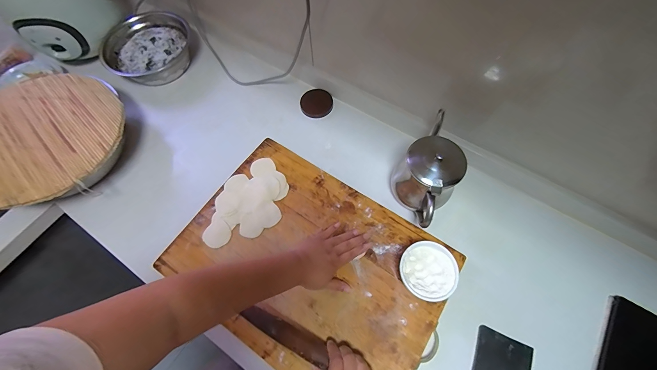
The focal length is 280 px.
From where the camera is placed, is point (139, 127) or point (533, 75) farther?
point (139, 127)

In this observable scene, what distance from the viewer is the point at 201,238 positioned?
0.56 meters

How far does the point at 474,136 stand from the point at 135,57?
85.7cm

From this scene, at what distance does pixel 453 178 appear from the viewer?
0.48 m

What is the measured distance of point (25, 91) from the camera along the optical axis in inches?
24.15

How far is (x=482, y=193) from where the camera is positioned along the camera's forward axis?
0.60 meters

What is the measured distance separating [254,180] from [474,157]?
1.602ft

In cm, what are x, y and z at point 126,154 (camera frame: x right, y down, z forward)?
(-48.8, -7.3, 67.4)

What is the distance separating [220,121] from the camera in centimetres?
69.5

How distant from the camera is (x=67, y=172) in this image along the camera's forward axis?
1.733 ft

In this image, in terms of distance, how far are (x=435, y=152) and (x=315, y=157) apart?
0.28m

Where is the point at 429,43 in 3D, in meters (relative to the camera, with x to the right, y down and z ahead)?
(0.223, -0.310, 0.614)

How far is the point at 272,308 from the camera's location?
504 mm

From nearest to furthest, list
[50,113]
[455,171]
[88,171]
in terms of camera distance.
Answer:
[455,171]
[88,171]
[50,113]

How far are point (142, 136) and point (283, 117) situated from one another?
13.52 inches

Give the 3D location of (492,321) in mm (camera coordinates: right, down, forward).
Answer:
(301, 250, 510)

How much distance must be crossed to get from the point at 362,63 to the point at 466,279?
52.5cm

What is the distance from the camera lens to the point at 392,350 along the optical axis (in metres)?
0.48

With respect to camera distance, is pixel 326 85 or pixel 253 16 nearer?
pixel 326 85

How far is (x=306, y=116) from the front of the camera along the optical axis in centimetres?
70.0

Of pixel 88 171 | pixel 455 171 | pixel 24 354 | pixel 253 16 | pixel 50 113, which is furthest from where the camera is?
pixel 253 16

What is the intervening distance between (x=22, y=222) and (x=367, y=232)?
0.74 metres

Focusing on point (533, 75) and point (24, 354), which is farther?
point (533, 75)
